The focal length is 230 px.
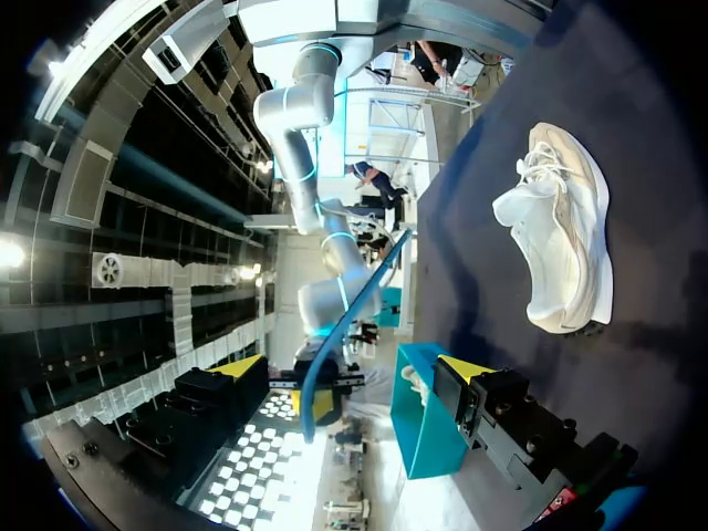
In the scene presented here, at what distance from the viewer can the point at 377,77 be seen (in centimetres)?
224.5

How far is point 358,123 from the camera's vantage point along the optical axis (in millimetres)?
3031

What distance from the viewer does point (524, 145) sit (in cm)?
29.8

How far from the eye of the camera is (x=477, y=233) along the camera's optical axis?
52.1 cm

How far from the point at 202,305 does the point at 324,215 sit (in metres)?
5.684

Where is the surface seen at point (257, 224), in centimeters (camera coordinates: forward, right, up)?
(648.5, -282.4, 139.6)

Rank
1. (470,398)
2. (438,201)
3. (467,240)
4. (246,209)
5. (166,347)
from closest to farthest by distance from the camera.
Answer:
(470,398) < (467,240) < (438,201) < (166,347) < (246,209)

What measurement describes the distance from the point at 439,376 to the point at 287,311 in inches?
297.99

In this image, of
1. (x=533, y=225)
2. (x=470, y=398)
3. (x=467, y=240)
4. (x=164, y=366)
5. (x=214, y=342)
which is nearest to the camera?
(x=470, y=398)

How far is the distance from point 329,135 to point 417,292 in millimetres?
1520

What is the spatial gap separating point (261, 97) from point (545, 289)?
2.069 ft

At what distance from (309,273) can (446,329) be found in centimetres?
678.9

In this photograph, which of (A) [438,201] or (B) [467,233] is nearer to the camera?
(B) [467,233]

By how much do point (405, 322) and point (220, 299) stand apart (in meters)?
5.636

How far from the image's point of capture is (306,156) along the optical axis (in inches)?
20.42

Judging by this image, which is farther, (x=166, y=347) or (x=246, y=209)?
(x=246, y=209)

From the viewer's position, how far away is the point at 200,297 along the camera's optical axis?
4773 millimetres

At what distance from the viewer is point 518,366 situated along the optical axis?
1.043 feet

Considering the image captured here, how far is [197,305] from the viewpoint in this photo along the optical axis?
15.299 feet

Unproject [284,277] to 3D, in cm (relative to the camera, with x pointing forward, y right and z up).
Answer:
(728.9, -214.9, -20.1)

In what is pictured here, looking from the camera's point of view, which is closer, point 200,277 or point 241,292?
point 200,277

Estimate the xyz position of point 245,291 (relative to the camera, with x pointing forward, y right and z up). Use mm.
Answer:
(6895, -3404, -657)

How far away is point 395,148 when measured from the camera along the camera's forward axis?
3.582 metres
